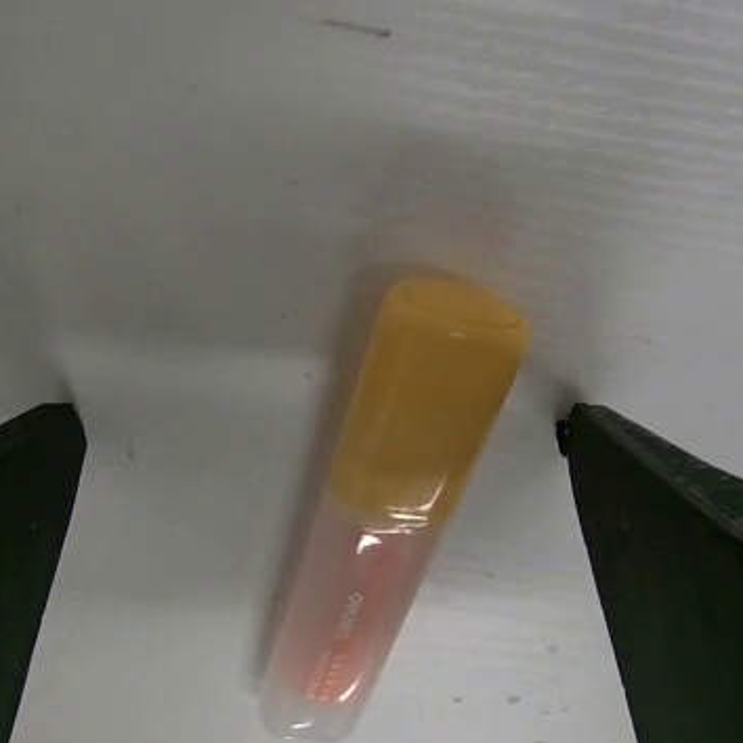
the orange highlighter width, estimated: 0.9 inches
